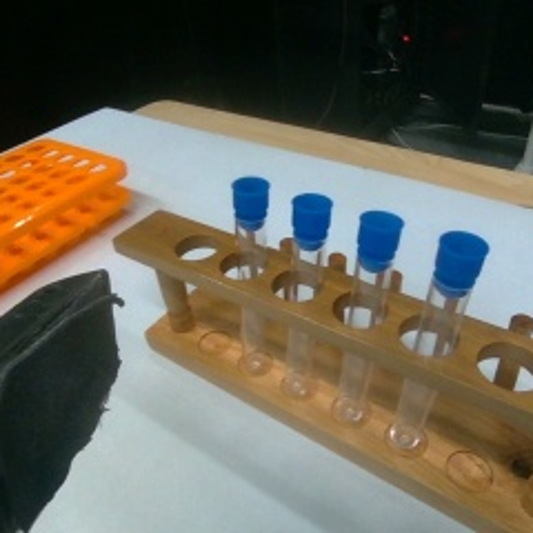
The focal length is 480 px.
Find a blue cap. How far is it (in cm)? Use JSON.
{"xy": [380, 225], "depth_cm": 17.4}
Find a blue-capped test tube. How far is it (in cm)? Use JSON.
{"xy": [463, 247], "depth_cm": 16.1}
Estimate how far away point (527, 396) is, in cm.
16.0
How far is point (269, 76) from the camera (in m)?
1.597
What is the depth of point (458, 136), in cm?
195.5
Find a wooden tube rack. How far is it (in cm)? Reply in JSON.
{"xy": [496, 436], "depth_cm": 22.5}
